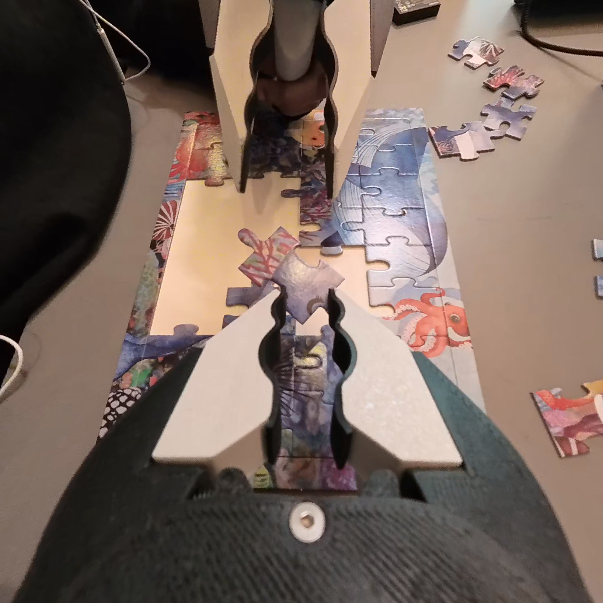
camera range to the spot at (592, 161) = 23.9 centimetres.
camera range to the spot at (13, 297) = 19.3 centimetres.
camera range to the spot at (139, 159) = 26.5 centimetres.
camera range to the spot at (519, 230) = 21.3 centimetres.
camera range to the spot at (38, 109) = 20.7 centimetres.
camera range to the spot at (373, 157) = 25.3 centimetres.
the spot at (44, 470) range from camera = 15.9 centimetres.
